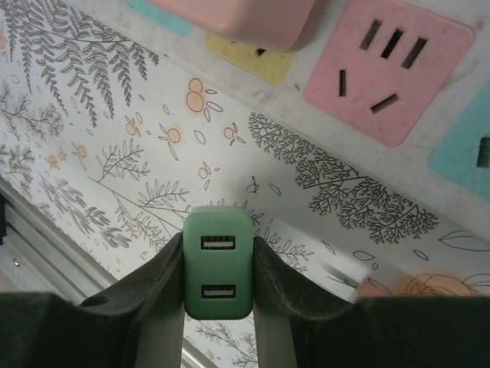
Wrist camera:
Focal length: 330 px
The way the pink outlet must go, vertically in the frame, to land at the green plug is down.
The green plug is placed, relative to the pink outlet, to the left in this shot.
